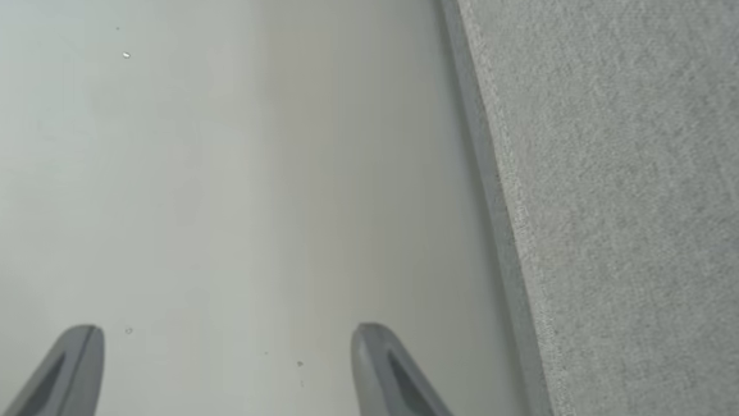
Can you tell how far pixel x=507, y=412 is from the camera? Answer in cm. 33.6 cm.
distance from camera to pixel x=108, y=252? Answer in cm. 35.0 cm.
Tell me the distance from the camera to pixel x=0, y=141. Answer in cm. 37.7 cm.
Pixel x=393, y=268 is how far from the camera? Answer in cm. 37.3 cm.
Of the two, pixel x=427, y=40 and pixel x=55, y=218, which is closest to the camera? Pixel x=55, y=218.
